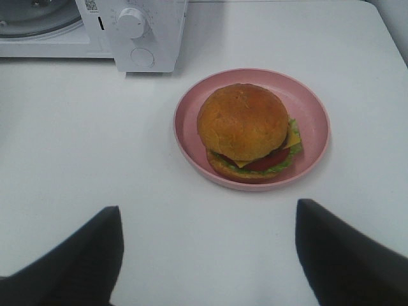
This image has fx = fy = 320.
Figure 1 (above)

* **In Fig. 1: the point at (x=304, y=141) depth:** 17.0 inches.
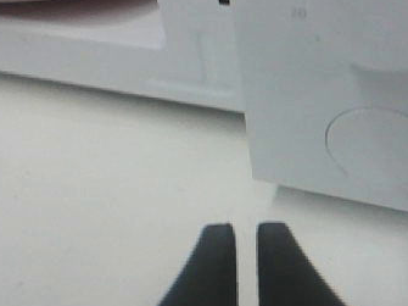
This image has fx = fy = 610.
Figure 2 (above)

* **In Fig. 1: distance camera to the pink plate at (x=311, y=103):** 17.8 inches.
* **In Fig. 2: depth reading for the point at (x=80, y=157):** 10.7 inches.
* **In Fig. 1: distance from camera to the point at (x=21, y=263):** 14.0 inches.
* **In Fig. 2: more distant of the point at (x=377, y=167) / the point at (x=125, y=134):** The point at (x=125, y=134).
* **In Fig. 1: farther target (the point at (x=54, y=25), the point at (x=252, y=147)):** The point at (x=54, y=25).
